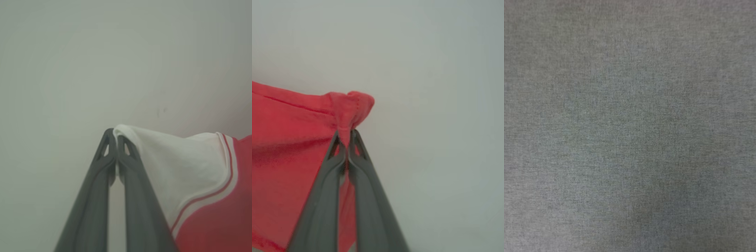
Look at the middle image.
distance from camera to the spot at pixel (396, 68) (m)? Digits only.
0.218
quick q: the spot at pixel (412, 137) under 0.1 metres from the cam?
no
What's the depth to the spot at pixel (425, 13) (m)? Digits only.
0.213
The spot at pixel (380, 155) is further than the spot at pixel (365, 26) by how much (m)? Digits only.
0.083
Range to the spot at pixel (476, 101) (m)? Digits only.
0.228
So is the spot at pixel (449, 18) further from the camera than 0.094 metres, would you say?
yes
How far off is the spot at pixel (365, 26) from the spot at pixel (412, 137) (m)? Digits only.
0.159
